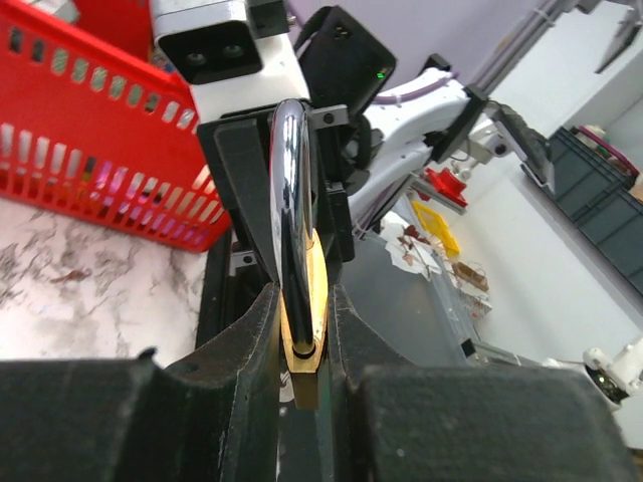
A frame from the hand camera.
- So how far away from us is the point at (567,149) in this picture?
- 8.1ft.
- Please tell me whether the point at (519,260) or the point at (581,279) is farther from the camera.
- The point at (519,260).
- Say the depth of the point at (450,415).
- 0.1ft.
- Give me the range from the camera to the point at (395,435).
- 0.1ft.
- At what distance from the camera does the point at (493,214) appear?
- 9.4ft.
